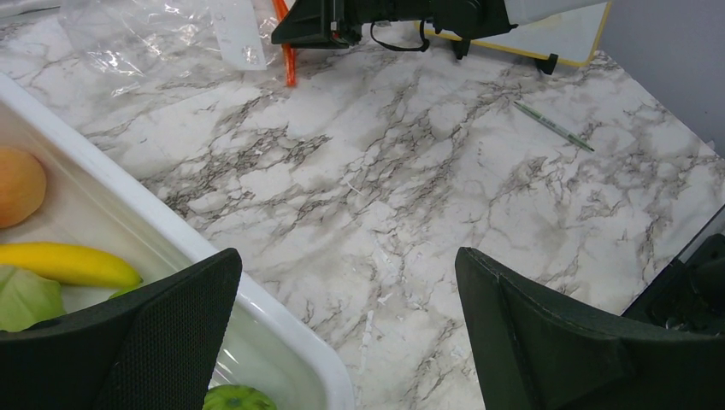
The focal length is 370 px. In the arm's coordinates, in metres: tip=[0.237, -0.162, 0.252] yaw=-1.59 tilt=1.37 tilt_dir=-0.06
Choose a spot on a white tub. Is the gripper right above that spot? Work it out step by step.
White tub: at (159, 237)
Where the gripper would land: (312, 343)
Error right in the image: about -0.109 m
Error up in the image: about 0.043 m
Image right, in the arm's axes = (cos(yaw), sin(yaw)) = (cos(-1.59), sin(-1.59)) = (-0.019, -1.000)
Image up, in the arm's axes = (-sin(yaw), cos(yaw)) = (1.000, -0.019)
Move = error right * image right + error up * image up = -0.109 * (-0.019, -1.000) + 0.043 * (1.000, -0.019) = (0.045, 0.108) m
New position = tip + move = (0.237, -0.162) + (0.045, 0.108) = (0.282, -0.054) m
Length of the move = sqrt(0.045^2 + 0.108^2) = 0.117 m
Lined up (within 0.02 m)? 0.117 >= 0.02, so no
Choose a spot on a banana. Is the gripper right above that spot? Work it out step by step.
Banana: at (68, 264)
Where the gripper would land: (312, 343)
Error right in the image: about -0.212 m
Error up in the image: about 0.053 m
Image right, in the arm's axes = (cos(yaw), sin(yaw)) = (cos(-1.59), sin(-1.59)) = (-0.019, -1.000)
Image up, in the arm's axes = (-sin(yaw), cos(yaw)) = (1.000, -0.019)
Move = error right * image right + error up * image up = -0.212 * (-0.019, -1.000) + 0.053 * (1.000, -0.019) = (0.057, 0.211) m
New position = tip + move = (0.237, -0.162) + (0.057, 0.211) = (0.294, 0.049) m
Length of the move = sqrt(0.057^2 + 0.211^2) = 0.219 m
Lined up (within 0.02 m)? 0.219 >= 0.02, so no
